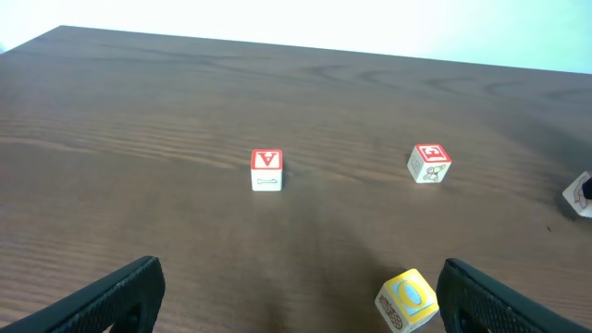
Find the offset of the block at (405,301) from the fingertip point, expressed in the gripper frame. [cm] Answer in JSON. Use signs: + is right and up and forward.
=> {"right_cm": 7.3, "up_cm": -9.8, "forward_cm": 7.1}
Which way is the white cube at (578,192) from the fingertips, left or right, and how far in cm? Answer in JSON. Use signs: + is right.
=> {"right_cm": 26.2}
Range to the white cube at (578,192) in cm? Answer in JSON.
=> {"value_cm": 27.8}
